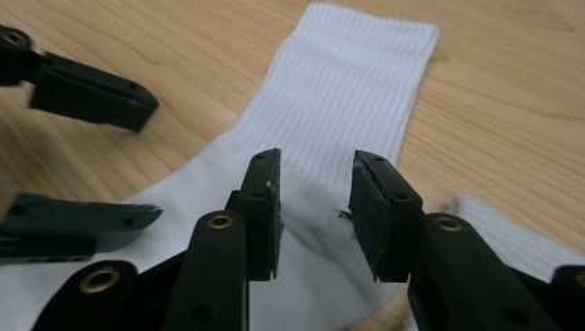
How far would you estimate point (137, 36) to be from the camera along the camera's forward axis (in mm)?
169

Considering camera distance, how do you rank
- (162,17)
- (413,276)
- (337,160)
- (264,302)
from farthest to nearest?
(162,17), (337,160), (264,302), (413,276)

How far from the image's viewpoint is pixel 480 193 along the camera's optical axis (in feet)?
0.399

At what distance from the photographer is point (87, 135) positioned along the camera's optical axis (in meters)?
0.139

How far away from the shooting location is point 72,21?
0.177 metres

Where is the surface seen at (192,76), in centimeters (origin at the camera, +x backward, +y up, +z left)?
(-15.4, 4.6, 5.1)

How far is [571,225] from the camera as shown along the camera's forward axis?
0.115m

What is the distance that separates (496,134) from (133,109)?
158 millimetres

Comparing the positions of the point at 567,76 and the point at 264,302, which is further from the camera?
the point at 567,76

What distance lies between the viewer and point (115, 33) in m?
0.171

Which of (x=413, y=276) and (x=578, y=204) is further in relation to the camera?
(x=578, y=204)

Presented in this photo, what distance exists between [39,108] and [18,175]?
0.129 ft

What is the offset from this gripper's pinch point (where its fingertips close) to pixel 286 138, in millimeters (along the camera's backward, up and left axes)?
(-22, 18, 11)

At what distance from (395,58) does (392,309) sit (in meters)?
0.120

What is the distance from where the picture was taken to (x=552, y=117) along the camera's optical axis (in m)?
0.138

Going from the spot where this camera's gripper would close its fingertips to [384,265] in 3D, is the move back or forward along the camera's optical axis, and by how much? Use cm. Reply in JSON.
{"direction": "back", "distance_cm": 3.9}

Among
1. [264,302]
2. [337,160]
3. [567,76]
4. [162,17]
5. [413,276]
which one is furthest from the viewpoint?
[162,17]

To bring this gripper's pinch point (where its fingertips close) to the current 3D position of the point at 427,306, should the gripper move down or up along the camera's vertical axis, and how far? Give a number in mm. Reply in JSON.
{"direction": "down", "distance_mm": 23}

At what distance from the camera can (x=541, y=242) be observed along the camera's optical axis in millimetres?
96

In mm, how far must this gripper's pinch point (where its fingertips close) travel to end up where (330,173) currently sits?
16

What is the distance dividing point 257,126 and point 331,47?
63mm

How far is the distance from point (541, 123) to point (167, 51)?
0.190 metres

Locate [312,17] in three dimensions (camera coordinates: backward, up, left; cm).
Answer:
(-17.3, 8.6, -1.2)

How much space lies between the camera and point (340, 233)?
11.2cm

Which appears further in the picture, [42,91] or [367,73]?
[367,73]

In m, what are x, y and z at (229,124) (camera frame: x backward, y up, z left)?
(-0.140, 0.019, 0.029)

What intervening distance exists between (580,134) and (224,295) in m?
0.168
